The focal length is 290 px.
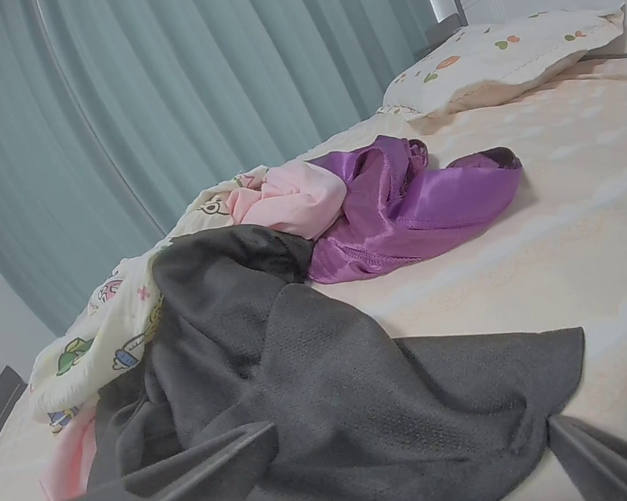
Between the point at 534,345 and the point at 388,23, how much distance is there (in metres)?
1.534

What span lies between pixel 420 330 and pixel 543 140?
234 mm

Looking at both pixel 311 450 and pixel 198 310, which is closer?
pixel 311 450

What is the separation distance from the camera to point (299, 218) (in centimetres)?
21.4

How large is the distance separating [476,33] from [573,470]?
960 mm

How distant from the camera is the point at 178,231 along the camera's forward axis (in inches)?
9.98

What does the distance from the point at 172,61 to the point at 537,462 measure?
1698mm

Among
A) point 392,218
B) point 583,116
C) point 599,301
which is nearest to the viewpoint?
point 599,301

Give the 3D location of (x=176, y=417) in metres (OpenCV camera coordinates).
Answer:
(-0.068, 0.075, 0.126)

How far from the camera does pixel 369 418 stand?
0.296 feet

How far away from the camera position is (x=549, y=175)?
168 mm

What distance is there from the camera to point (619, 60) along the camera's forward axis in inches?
10.98

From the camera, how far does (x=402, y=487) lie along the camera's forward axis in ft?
0.236

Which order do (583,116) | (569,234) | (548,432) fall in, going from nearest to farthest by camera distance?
(548,432)
(569,234)
(583,116)

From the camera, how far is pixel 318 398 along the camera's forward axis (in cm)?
10.4

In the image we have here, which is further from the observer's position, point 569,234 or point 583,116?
point 583,116

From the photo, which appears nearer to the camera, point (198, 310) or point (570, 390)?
point (570, 390)

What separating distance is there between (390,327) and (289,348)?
0.179 ft

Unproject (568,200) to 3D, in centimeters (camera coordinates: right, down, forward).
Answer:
(15.5, -3.6, 13.8)

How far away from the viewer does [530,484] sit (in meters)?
0.054

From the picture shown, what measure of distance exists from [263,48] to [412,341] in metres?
1.472

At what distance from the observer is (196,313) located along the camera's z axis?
0.156 metres

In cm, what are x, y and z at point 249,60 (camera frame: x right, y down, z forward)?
(-32.5, -84.3, 124.8)
